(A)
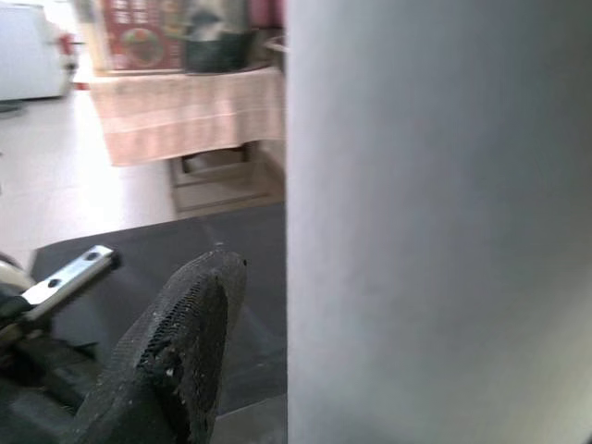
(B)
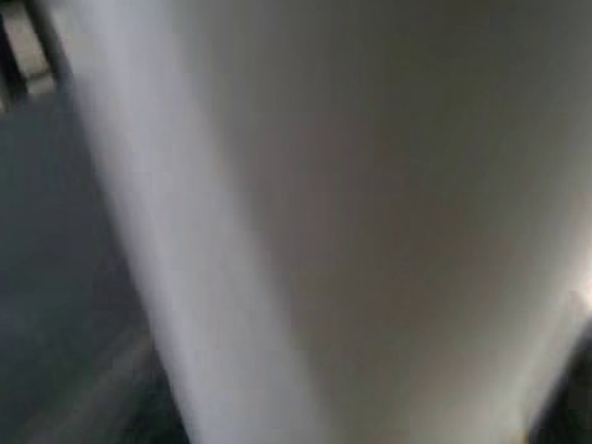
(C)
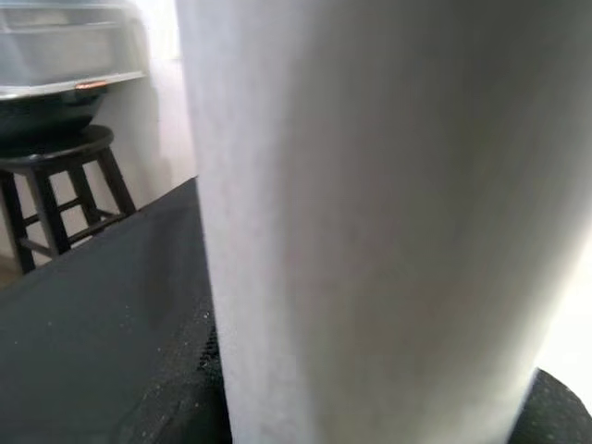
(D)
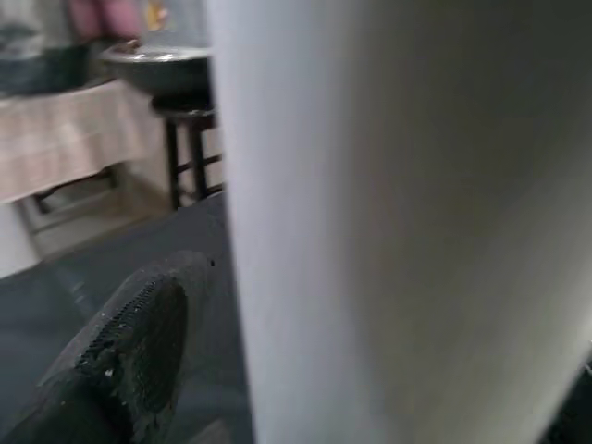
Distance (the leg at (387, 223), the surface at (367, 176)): 0.5 centimeters.
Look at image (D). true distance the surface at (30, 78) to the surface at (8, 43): 6.8 centimeters.
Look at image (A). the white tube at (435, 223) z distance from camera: 4.4 centimeters.
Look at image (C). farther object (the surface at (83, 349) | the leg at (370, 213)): The surface at (83, 349).
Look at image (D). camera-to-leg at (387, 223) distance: 3.8 centimeters.
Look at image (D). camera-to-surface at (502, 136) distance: 3.3 centimeters.
